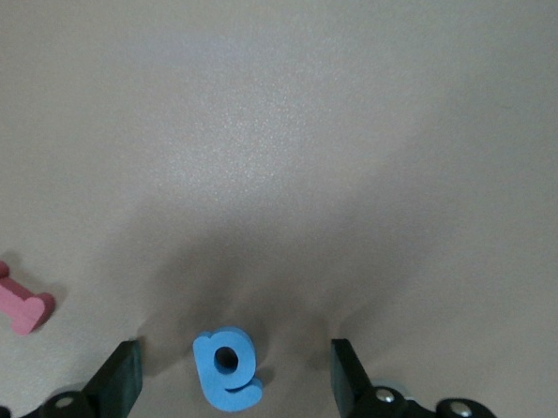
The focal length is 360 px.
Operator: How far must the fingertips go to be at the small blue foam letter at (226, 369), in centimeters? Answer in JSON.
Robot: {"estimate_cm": 1.5}
